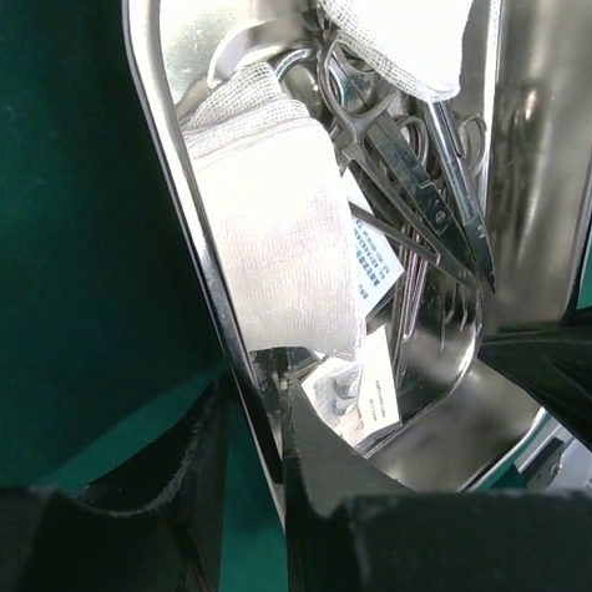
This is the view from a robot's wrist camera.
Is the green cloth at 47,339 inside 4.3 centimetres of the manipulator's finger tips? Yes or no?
no
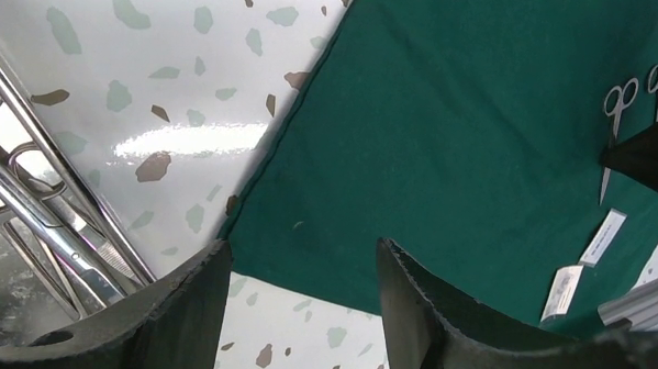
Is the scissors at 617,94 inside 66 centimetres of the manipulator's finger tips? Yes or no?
yes
